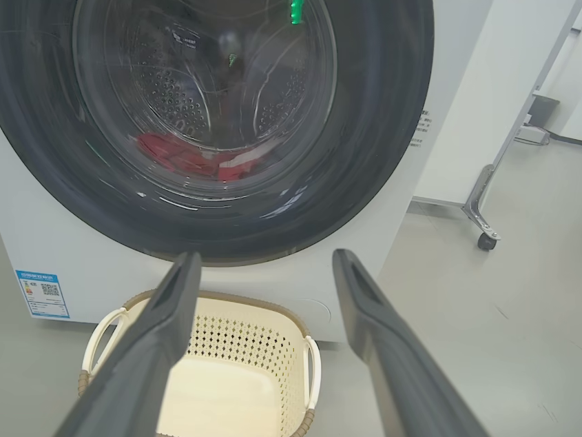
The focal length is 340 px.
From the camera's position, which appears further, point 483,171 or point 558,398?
point 483,171

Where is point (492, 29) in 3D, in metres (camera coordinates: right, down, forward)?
(0.524, -0.493, 0.908)

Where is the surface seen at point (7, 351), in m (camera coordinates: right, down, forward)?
(-0.471, 0.223, 0.506)

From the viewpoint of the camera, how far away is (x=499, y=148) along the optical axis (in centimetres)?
110.8

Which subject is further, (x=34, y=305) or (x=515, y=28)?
(x=515, y=28)

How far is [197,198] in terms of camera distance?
458 millimetres

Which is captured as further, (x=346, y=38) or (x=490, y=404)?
(x=490, y=404)

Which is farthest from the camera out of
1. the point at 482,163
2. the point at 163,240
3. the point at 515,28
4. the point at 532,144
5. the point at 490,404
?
the point at 532,144

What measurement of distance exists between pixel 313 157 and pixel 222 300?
0.876ft

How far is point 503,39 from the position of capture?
3.041ft

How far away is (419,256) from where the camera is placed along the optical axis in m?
1.015

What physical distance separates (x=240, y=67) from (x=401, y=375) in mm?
428

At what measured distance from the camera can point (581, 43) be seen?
2.464 m

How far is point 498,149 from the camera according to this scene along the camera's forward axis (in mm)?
1110

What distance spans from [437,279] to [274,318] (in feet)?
1.899

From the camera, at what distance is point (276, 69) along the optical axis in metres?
0.417

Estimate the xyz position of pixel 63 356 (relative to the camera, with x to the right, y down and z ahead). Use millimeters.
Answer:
(-382, 233, 526)

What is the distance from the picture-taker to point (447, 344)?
74.3 cm

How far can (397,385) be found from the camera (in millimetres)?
67

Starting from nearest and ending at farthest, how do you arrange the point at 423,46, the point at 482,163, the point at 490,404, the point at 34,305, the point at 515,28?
the point at 423,46 < the point at 34,305 < the point at 490,404 < the point at 515,28 < the point at 482,163

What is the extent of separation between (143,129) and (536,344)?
93.6 centimetres

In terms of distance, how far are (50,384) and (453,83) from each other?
70.4cm

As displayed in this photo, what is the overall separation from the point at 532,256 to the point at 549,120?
2126mm
